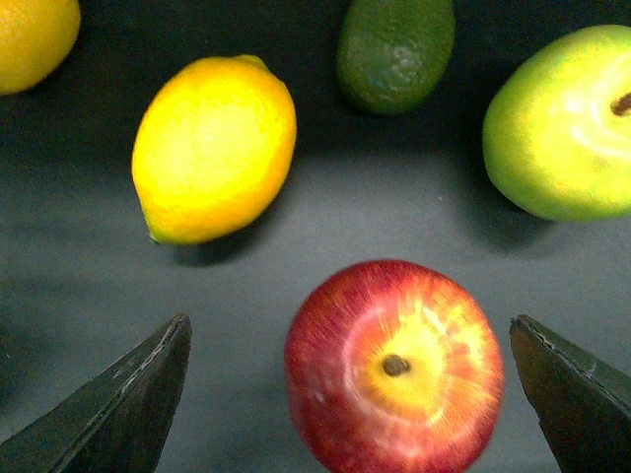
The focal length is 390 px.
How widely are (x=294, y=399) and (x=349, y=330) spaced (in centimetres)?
3.0

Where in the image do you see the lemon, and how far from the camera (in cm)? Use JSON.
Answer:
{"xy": [215, 148], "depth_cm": 15.2}

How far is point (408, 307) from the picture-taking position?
0.416ft

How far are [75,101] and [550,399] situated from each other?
0.26 m

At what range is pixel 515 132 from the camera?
162mm

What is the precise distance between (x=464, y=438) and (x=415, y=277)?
51mm

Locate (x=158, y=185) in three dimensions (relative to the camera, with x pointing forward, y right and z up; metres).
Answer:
(0.154, -0.062, 0.022)

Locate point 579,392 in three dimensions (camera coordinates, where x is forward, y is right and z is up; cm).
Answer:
(7.7, 5.2, -3.0)

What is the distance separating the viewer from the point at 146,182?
6.14 inches

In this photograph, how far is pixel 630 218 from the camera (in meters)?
0.21

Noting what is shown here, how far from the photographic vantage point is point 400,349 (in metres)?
0.12

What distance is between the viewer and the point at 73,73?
22.5cm

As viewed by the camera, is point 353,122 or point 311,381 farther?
point 353,122

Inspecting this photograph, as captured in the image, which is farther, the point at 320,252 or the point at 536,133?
the point at 320,252

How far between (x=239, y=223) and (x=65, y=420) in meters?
0.11

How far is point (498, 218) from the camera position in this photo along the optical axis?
205 millimetres

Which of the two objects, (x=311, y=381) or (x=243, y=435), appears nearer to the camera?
(x=311, y=381)

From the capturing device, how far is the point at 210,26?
23.4 centimetres
